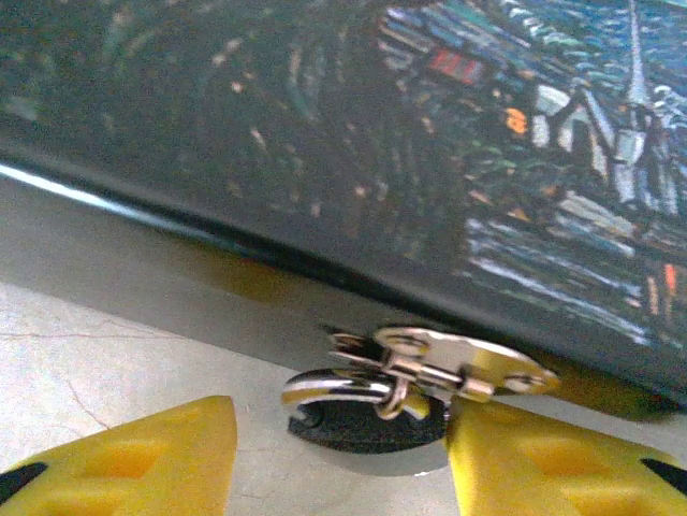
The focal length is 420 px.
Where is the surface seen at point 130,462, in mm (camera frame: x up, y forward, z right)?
(-35, 71, -35)

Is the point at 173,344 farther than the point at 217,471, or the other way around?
the point at 173,344

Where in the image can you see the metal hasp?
[462,363]

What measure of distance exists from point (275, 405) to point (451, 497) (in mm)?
59

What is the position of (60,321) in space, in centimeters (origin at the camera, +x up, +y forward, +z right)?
(-1.6, 10.8, -7.1)

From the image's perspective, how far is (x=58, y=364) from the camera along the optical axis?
105 millimetres

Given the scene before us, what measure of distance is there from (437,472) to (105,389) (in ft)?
0.312

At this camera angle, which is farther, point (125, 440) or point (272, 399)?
point (272, 399)

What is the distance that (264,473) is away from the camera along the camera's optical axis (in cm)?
11.1

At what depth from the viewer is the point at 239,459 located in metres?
0.110

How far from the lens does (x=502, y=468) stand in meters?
0.064

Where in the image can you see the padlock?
(370, 425)

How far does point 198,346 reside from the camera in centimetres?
11.5

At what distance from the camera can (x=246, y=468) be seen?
0.110 m

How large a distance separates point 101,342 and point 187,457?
0.190 feet

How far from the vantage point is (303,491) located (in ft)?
0.368

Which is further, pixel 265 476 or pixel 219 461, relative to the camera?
pixel 265 476

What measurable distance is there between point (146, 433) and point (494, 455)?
58 millimetres

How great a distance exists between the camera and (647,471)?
0.060m
